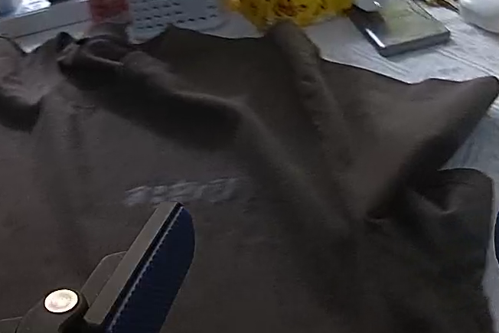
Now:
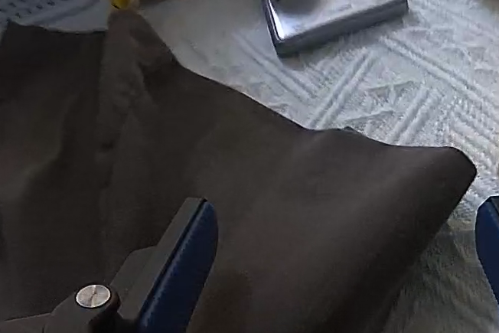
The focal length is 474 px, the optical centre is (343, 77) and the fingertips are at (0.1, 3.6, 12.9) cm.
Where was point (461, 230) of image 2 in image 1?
[497, 118]
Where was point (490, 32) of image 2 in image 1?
[496, 49]
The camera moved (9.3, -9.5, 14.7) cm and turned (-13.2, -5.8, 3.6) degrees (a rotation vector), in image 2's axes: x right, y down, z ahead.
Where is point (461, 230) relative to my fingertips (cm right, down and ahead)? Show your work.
In image 1: (497, 118)
Lens distortion: large, but it mostly cancels out here
Without the rotation = (497, 118) rotated by (13.2, 5.8, -3.6) degrees = (553, -4)
Disparity in y = -4 - 230 = -234 px
Pixels from centre = -4 - 77 = -81 px
Depth = (focal length * move down - pixels from centre * move ahead) / disparity = (474 * (-9.5) - (-81) * 14.7) / (-234) = (-4503 - (-1190.7)) / (-234) = -3312.3 / (-234) = 14.2 cm
Right of the camera: about 3.7 cm
Down from the camera: about 4.8 cm
Offset = (right, down, depth) - fingertips = (3.7, 4.8, 14.2) - (0.1, 3.6, 12.9) = (3.6, 1.2, 1.3) cm
Between the fingers? maybe
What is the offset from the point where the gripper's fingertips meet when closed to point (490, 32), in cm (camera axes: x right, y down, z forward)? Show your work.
In image 1: (496, 49)
Lens distortion: small
Without the rotation = (496, 49) rotated by (13.2, 5.8, -3.6) degrees = (554, -80)
Disparity in y = -80 - 32 = -112 px
Pixels from centre = -80 - 77 = -157 px
Depth = (focal length * move down - pixels from centre * move ahead) / disparity = (474 * (-9.5) - (-157) * 14.7) / (-112) = (-4503 - (-2307.9)) / (-112) = -2195.1 / (-112) = 19.6 cm
Right of the camera: about 6.3 cm
Down from the camera: about -1.9 cm
Offset = (right, down, depth) - fingertips = (6.3, -1.9, 19.6) - (0.1, 3.6, 12.9) = (6.2, -5.5, 6.7) cm
Between the fingers? no
